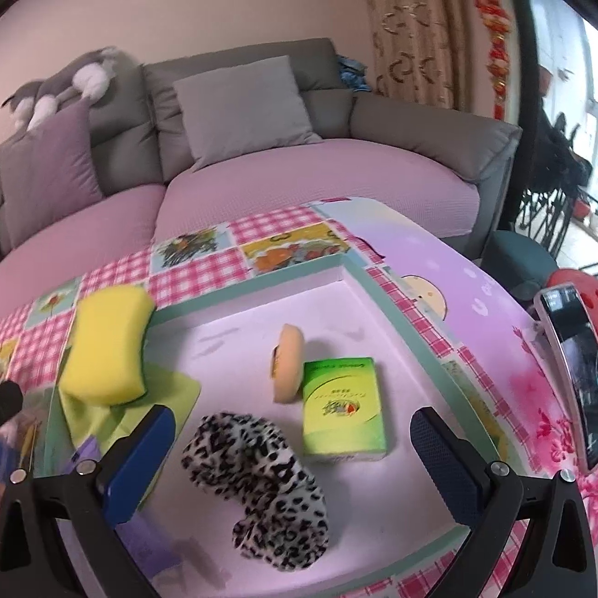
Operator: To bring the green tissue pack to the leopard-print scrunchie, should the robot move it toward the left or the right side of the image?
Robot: Left.
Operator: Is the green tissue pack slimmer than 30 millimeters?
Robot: No.
